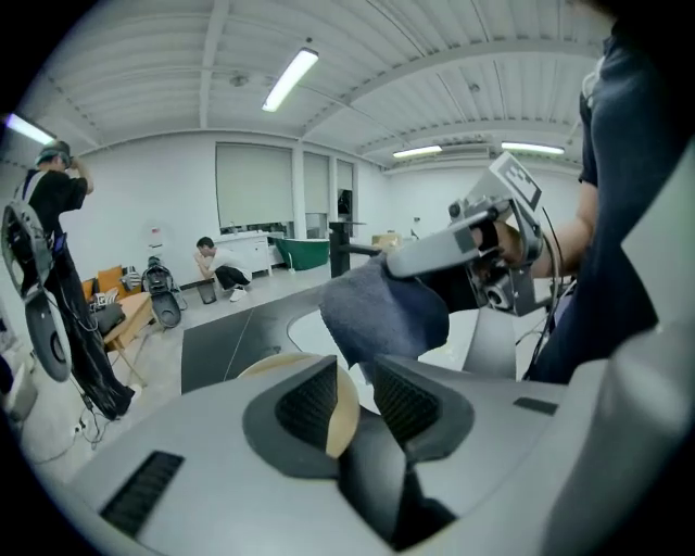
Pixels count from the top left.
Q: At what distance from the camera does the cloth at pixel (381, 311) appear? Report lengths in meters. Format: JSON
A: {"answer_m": 0.13}
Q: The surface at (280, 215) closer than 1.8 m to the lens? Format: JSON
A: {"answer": false}
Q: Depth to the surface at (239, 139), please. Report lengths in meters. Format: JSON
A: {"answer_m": 2.19}
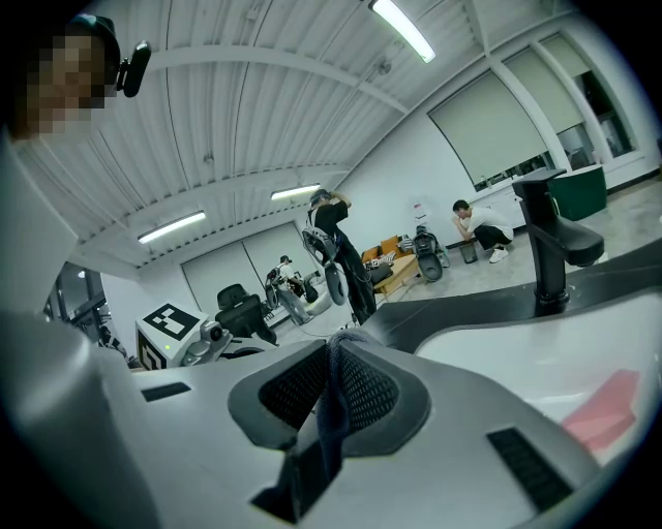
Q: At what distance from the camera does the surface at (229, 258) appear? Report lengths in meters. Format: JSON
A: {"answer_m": 3.76}
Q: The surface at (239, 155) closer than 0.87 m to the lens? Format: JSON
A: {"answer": false}
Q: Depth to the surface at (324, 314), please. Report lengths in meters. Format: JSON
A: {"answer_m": 3.02}
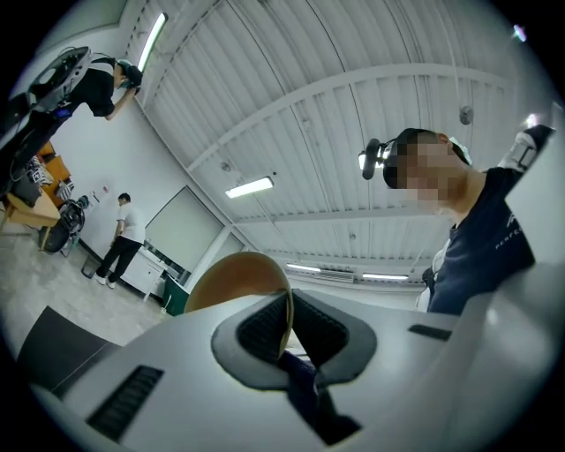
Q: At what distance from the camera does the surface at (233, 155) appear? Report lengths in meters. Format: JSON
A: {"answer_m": 2.18}
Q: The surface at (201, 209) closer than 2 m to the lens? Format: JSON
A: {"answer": false}
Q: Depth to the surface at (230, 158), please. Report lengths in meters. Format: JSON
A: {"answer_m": 2.25}
